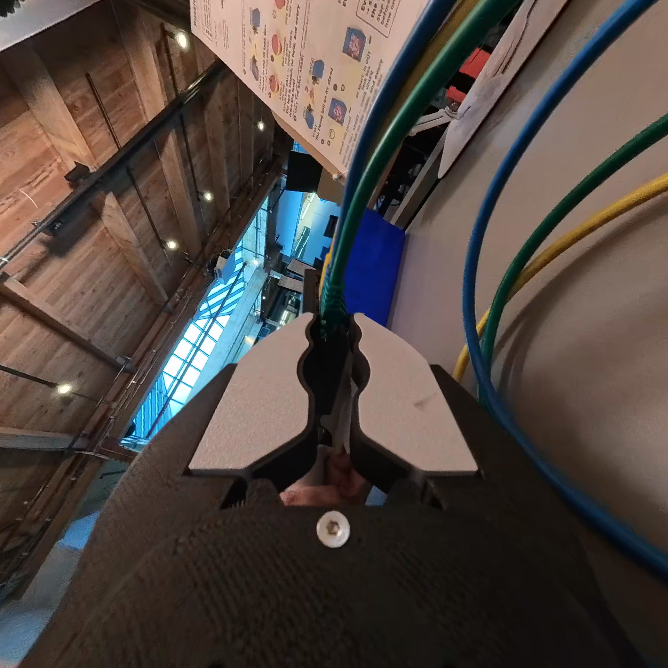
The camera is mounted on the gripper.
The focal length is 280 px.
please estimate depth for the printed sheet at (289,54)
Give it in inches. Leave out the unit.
14.4
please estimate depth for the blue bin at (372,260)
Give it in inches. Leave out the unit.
17.1
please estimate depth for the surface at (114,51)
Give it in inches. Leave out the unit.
108.2
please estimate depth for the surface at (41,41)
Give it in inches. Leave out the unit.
85.3
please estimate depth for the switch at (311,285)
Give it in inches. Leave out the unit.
7.1
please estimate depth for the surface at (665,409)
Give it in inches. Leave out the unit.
3.3
